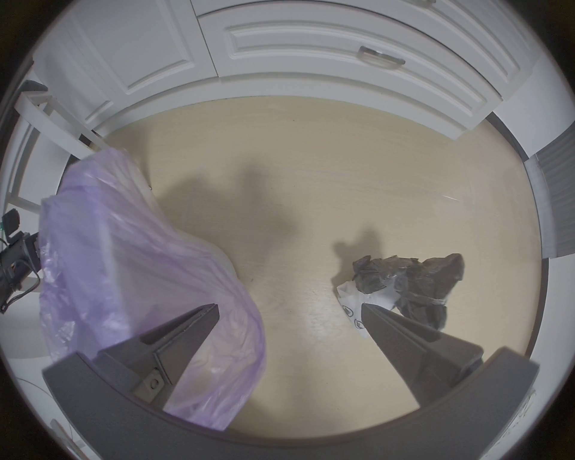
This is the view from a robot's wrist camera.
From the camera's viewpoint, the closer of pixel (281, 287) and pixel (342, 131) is pixel (281, 287).
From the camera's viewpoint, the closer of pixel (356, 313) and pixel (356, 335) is pixel (356, 313).
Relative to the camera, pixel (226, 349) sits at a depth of 0.25 metres.
